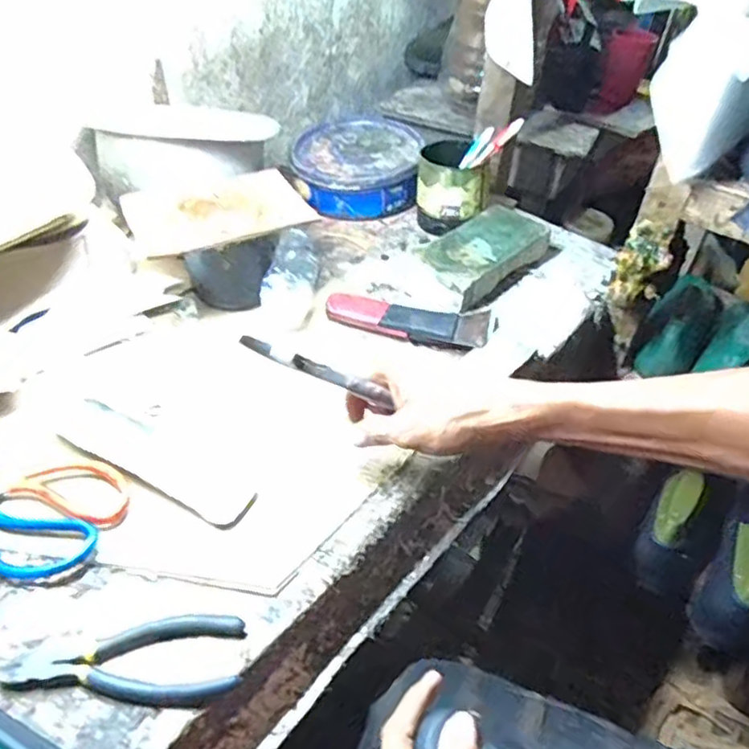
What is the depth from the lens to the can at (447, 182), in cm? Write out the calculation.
Edge pixels: (443, 139), (443, 234)
Real span across the line of sight: about 12.3 cm
Span in the image = 234 - 139 = 95 px
Focal length: about 650 px
Distance from the camera = focal length * real span / span in the image = 650 * 12.3 / 95 = 84.2 cm
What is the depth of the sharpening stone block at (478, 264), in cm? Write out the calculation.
Edge pixels: (440, 282), (530, 216)
Real span across the line of sight: about 13.5 cm
Span in the image = sqrt((530 - 440)^2 + (282 - 216)^2) = 112 px
Distance from the camera = focal length * real span / span in the image = 650 * 13.5 / 112 = 78.3 cm
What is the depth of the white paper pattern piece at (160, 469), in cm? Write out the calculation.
Edge pixels: (70, 404), (250, 507)
Real span across the line of sight: about 17.6 cm
Span in the image = sqrt((250 - 70)^2 + (507 - 404)^2) = 207 px
Distance from the camera = focal length * real span / span in the image = 650 * 17.6 / 207 = 55.3 cm
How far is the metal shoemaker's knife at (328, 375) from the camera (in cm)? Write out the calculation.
Edge pixels: (243, 335), (394, 408)
Real span across the line of sight: about 12.8 cm
Span in the image = sqrt((394 - 243)^2 + (408 - 335)^2) = 168 px
Distance from the camera = focal length * real span / span in the image = 650 * 12.8 / 168 = 49.5 cm
